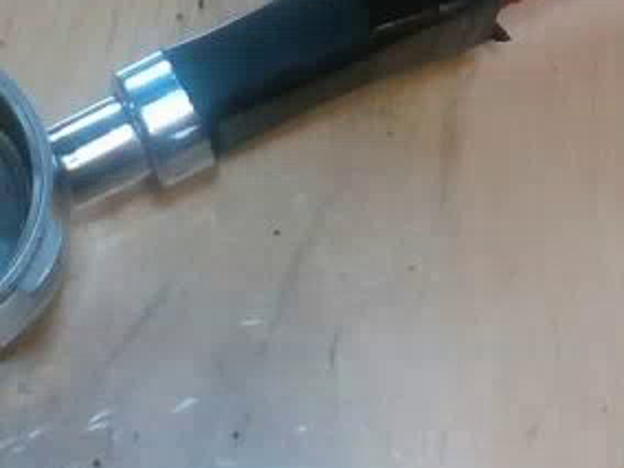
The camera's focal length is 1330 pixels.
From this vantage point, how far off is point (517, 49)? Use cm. 30.5cm.
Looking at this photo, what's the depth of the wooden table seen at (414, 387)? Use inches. 10.7in.
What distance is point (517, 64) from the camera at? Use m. 0.303m.
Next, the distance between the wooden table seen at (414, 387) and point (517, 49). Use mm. 83mm.
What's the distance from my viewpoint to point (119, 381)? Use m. 0.267m.
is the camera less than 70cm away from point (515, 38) Yes.
